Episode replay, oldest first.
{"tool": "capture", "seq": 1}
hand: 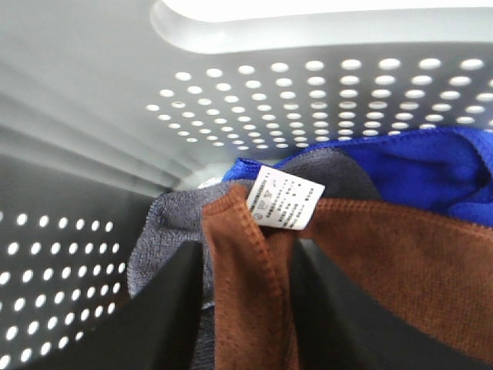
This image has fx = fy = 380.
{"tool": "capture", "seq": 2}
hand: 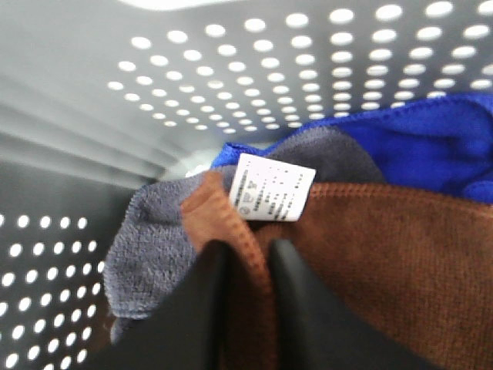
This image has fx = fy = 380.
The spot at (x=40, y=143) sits five inches from the camera.
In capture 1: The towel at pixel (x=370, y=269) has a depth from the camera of five inches.
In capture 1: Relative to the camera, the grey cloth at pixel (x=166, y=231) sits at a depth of seven inches.
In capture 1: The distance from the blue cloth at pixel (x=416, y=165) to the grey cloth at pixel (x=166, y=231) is five inches.
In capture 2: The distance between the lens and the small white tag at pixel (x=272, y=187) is five inches.
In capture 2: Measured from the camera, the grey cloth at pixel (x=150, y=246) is six inches away.
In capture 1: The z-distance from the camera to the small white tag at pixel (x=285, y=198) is six inches.
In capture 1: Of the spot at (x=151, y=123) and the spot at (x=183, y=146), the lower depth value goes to the spot at (x=151, y=123).
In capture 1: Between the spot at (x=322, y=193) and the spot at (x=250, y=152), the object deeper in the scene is the spot at (x=250, y=152).
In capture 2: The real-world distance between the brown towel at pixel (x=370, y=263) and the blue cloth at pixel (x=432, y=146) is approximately two inches.
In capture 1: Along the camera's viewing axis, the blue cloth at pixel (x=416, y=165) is seven inches out.
